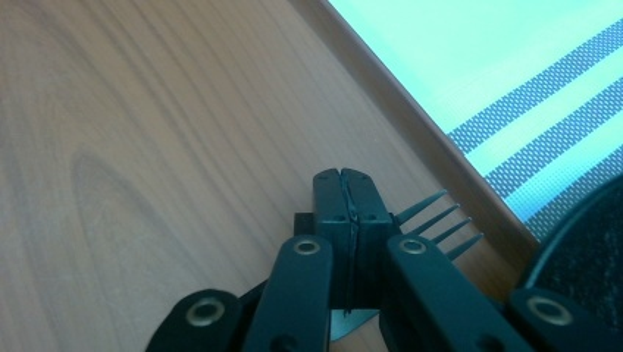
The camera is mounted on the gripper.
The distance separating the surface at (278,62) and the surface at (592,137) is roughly 142mm.
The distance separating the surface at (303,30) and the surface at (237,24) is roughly 31mm.
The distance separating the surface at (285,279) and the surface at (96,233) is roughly 89mm.
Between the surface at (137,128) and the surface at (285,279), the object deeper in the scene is the surface at (137,128).
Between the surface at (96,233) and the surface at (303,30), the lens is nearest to the surface at (96,233).
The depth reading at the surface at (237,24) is 146mm.
